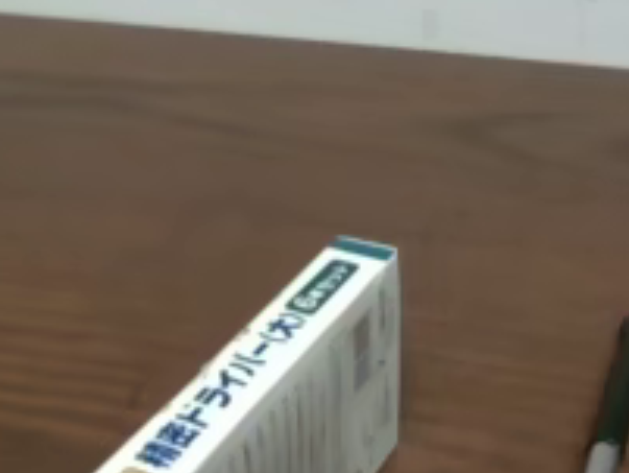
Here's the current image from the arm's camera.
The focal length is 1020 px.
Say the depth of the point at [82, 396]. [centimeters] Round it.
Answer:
37 centimeters
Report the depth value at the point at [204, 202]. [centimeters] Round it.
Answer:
47 centimeters
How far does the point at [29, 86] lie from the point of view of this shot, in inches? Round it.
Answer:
23 inches
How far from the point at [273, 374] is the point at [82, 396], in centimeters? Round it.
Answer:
13 centimeters
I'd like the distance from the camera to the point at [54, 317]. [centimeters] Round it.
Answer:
40 centimeters
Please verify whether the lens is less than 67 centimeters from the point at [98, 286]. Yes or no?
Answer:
yes
